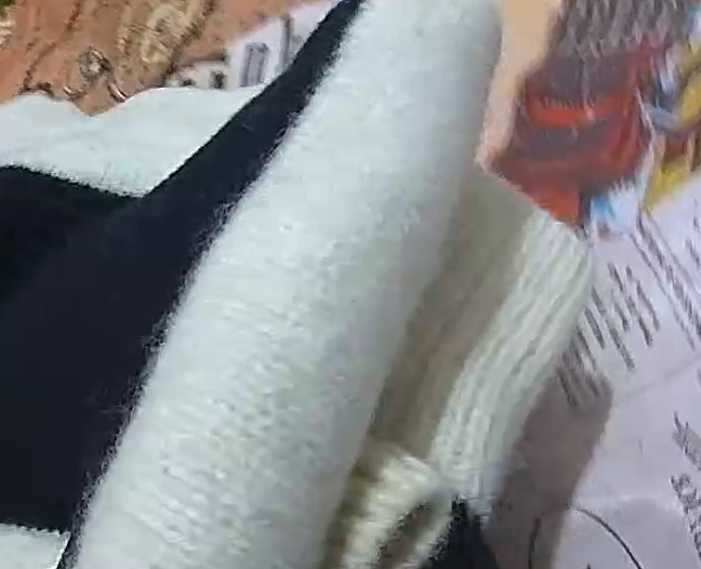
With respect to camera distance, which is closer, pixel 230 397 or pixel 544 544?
pixel 230 397

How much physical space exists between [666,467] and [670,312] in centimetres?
4.4

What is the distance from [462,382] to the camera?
99mm

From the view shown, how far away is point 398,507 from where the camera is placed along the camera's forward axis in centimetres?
7.9

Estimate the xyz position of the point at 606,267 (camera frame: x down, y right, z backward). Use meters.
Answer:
(-0.006, 0.073, -0.182)

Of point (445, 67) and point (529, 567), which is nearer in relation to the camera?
point (445, 67)

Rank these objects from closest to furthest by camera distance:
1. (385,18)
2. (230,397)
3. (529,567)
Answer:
1. (230,397)
2. (385,18)
3. (529,567)

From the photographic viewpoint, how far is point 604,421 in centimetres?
15.8

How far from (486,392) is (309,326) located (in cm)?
4.0

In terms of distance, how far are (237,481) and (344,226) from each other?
31mm

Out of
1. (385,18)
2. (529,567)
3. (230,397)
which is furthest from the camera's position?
(529,567)

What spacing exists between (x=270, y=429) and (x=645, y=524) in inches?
4.33

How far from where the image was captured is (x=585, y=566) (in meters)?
0.137

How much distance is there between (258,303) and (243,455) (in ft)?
0.054

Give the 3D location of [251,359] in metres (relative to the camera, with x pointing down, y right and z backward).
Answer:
(0.008, -0.010, -0.069)

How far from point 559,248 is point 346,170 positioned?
5.0cm

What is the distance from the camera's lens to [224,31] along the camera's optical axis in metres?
0.438

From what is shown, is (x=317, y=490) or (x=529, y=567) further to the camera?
(x=529, y=567)

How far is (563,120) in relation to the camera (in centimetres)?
21.7

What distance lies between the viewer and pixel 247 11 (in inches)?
17.36

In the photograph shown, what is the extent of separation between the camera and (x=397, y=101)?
0.277 feet

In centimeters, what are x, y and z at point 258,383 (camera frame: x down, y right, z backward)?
(1.0, -0.9, -6.8)

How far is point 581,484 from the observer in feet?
0.490
